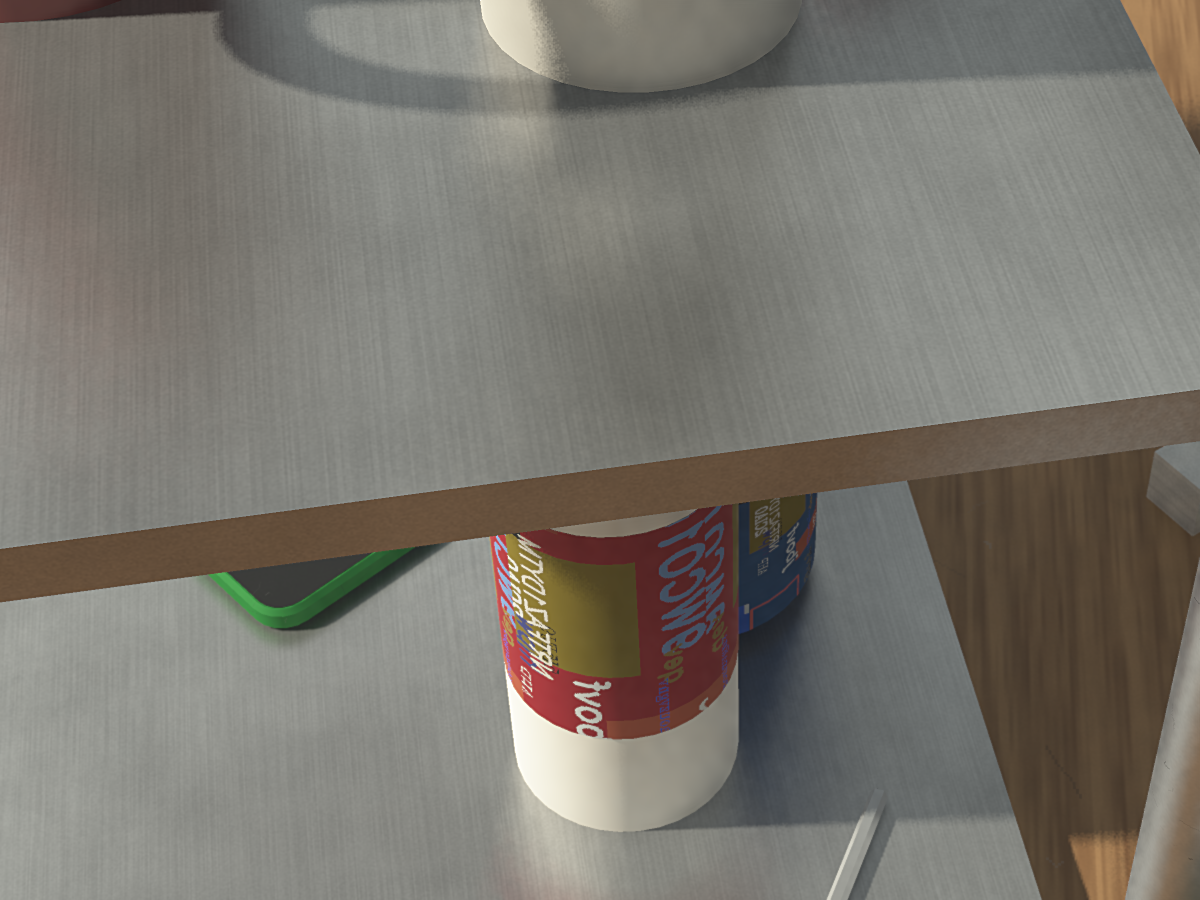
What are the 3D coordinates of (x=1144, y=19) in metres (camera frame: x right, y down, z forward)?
(0.201, -0.159, 0.846)

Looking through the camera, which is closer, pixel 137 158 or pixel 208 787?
pixel 137 158

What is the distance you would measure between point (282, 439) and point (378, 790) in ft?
0.894

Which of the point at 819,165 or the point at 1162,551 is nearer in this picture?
the point at 819,165

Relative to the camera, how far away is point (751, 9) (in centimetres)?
40.2

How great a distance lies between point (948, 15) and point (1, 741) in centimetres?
34.5

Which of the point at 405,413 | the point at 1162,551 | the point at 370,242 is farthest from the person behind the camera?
the point at 1162,551

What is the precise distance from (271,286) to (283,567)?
0.286 m

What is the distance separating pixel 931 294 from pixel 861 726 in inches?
10.53

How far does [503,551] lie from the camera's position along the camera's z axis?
0.536 metres

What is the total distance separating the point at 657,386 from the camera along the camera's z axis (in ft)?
1.163

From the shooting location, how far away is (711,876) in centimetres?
58.3

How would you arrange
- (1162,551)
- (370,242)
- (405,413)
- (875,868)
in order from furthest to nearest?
1. (1162,551)
2. (875,868)
3. (370,242)
4. (405,413)

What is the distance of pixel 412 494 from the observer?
34.1cm

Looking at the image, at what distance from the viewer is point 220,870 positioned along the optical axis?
0.591 m

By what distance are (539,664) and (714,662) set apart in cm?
4.3

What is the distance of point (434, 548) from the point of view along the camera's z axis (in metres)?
0.665

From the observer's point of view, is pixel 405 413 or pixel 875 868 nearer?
pixel 405 413

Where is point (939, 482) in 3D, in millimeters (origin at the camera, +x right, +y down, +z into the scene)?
(102, 10, 690)

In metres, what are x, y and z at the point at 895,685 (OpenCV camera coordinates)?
(0.080, 0.064, 0.623)

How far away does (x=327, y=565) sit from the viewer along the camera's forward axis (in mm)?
651

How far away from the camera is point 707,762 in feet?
1.925

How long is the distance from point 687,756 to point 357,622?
11.7 centimetres
